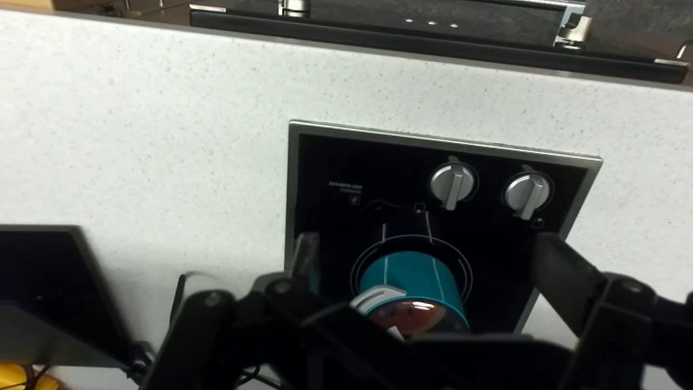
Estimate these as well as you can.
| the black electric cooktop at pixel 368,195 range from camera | 41cm. |
